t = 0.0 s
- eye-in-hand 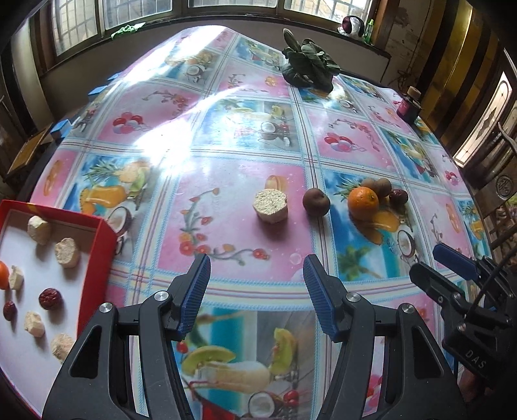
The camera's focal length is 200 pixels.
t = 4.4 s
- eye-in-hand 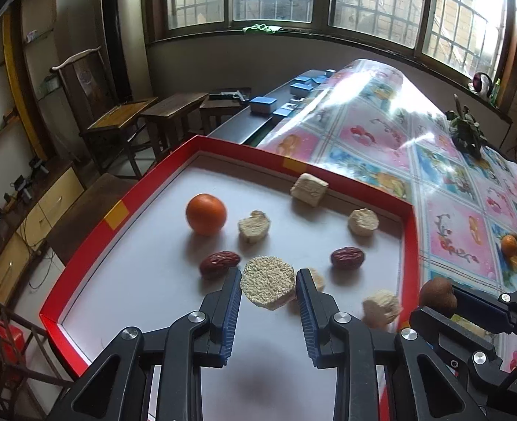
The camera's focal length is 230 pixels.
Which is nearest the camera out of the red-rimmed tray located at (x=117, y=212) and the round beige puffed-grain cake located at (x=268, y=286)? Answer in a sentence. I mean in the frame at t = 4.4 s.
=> The round beige puffed-grain cake is closer.
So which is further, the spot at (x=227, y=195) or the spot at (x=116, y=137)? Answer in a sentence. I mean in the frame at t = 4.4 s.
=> The farther one is the spot at (x=116, y=137).
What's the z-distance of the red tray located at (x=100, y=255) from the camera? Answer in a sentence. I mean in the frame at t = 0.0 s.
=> Its depth is about 11.5 centimetres.
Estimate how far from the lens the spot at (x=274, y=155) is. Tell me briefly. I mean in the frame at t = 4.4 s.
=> 23.4 centimetres from the camera.
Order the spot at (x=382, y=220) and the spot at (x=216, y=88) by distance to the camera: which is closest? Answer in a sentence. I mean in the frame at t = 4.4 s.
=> The spot at (x=382, y=220) is closer.
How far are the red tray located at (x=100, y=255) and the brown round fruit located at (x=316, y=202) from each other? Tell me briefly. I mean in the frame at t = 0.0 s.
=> Around 18.1 centimetres.
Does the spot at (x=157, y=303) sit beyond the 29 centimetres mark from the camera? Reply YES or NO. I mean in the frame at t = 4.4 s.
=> NO.
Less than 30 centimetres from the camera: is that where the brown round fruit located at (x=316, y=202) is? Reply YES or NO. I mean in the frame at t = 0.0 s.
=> YES.
